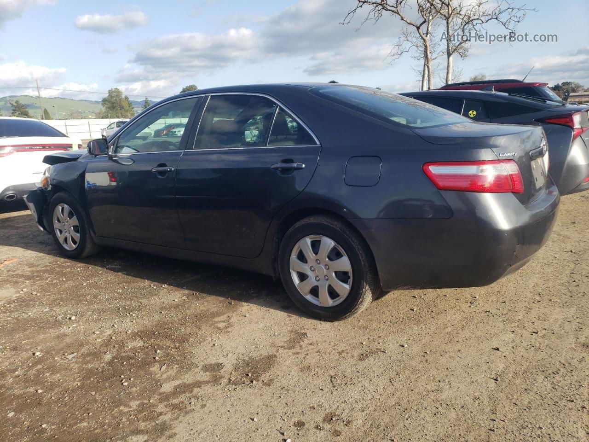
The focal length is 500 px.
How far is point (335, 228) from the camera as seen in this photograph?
130 inches

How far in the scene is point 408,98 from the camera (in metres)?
4.31

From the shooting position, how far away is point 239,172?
148 inches

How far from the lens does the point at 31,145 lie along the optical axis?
7.38 m

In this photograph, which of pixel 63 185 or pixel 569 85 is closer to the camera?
pixel 63 185

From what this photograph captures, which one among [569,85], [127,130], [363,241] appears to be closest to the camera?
[363,241]

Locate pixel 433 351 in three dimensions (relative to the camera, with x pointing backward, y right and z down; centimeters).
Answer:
(-305, 86, 80)

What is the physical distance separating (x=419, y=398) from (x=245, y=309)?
5.52 feet

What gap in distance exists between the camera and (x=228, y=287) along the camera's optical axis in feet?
14.4

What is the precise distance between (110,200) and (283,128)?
2.07m

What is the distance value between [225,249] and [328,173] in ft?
3.84

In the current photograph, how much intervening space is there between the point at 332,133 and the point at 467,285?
1.33 meters

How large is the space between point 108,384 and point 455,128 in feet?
8.87

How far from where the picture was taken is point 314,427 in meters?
2.38

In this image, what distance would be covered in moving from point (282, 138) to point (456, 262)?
4.98 ft

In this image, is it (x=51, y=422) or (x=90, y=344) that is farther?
(x=90, y=344)

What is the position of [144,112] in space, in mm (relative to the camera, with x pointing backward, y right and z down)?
(-4750, -1436, -1039)

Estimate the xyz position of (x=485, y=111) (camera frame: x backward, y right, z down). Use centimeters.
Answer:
(-639, 246, -141)

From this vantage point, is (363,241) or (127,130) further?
(127,130)

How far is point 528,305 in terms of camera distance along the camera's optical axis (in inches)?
142

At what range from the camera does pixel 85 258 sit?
541 cm

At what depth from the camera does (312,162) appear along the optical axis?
341cm

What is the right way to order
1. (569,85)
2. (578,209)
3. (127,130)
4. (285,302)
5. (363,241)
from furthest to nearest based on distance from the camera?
(569,85), (578,209), (127,130), (285,302), (363,241)
